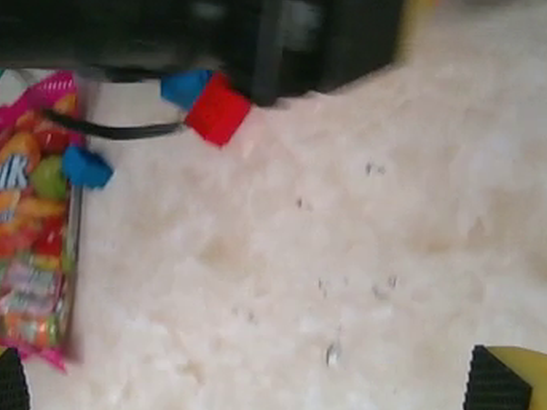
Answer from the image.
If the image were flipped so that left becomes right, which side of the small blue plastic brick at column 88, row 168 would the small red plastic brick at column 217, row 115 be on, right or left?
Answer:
left
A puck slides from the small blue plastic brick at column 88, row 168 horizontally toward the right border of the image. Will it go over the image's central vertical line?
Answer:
yes
